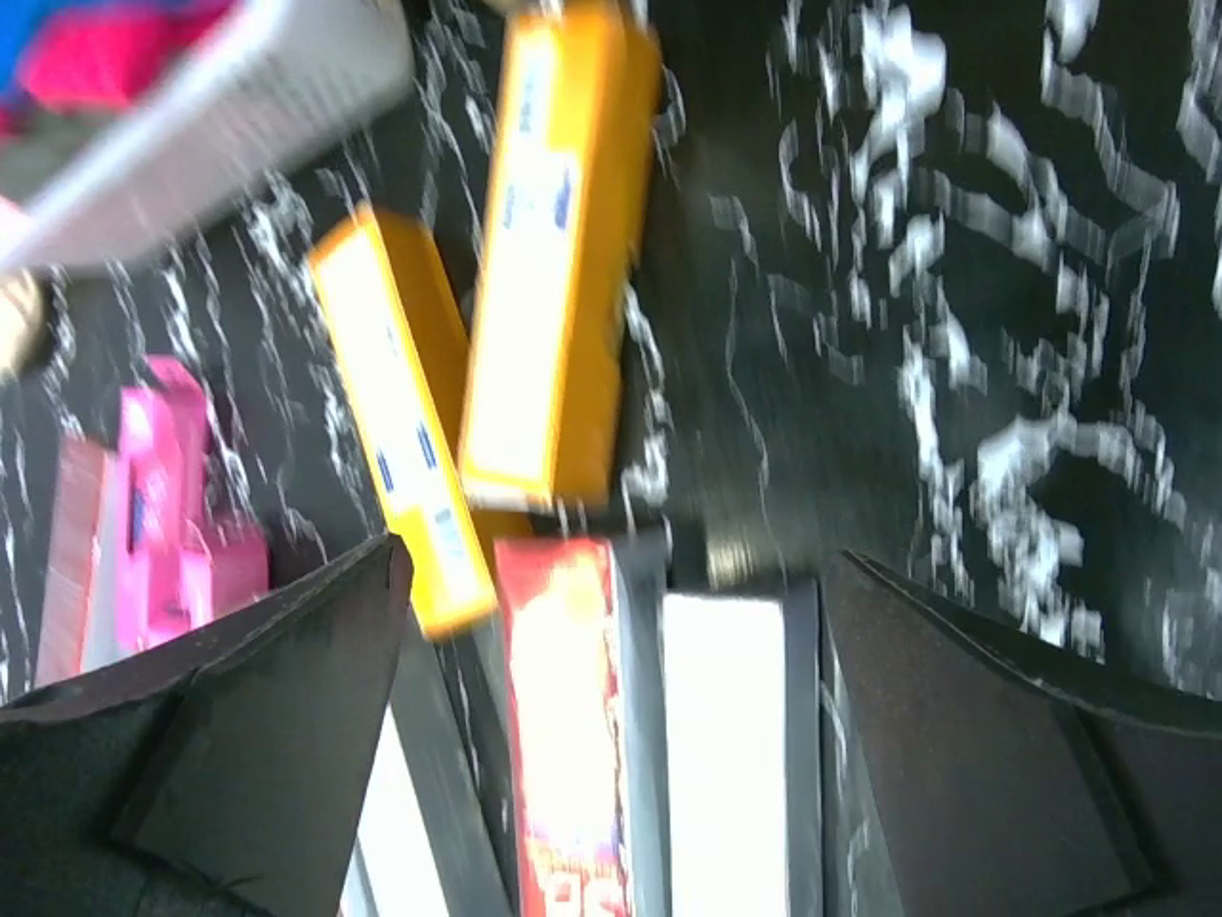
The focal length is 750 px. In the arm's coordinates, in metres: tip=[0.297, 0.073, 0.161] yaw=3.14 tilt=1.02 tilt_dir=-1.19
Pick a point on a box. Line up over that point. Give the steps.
Box: pixel (379, 277)
Spot straight below the gripper: (823, 531)
Offset right in the image ≈ -0.181 m
Offset up in the image ≈ 0.111 m
Image right, in the arm's axes = (cos(yaw), sin(yaw)) = (cos(3.14), sin(3.14)) = (-1.000, 0.002)
Image up, in the arm's axes = (-sin(yaw), cos(yaw)) = (-0.002, -1.000)
Move = offset right × image right + offset up × image up = -0.181 × (-1.000, 0.002) + 0.111 × (-0.002, -1.000) = (0.181, -0.111) m
New position = tip + move = (0.297, 0.073) + (0.181, -0.111) = (0.478, -0.038) m
Distance to move = √(0.181² + (-0.111)²) = 0.212 m
Lined up before the move (within 0.02 m)? 0.212 ≥ 0.02, so no
